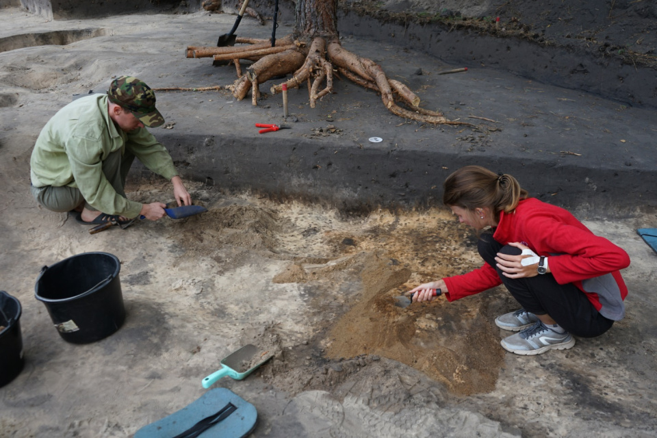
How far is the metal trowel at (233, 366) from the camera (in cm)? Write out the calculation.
Edges: (204, 388), (264, 348)
True size across the line of sight ≈ 31.6 cm
Apparent size = √((264 − 204)² + (388 − 348)²) = 72 px
Focal length ≈ 460 px
Distance from the camera = focal length × true size ÷ apparent size = 460 × 31.6 ÷ 72 = 201.9 cm
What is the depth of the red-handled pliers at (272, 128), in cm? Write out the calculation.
Edges: (255, 127), (291, 127)
True size across the line of sight ≈ 28.8 cm
Apparent size = 291 − 255 = 36 px
Distance from the camera = focal length × true size ÷ apparent size = 460 × 28.8 ÷ 36 = 368.0 cm
